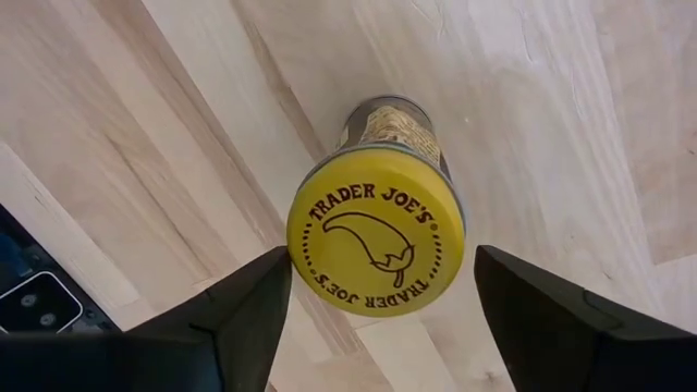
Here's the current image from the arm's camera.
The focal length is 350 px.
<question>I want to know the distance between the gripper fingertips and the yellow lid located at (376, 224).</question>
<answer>22 millimetres</answer>
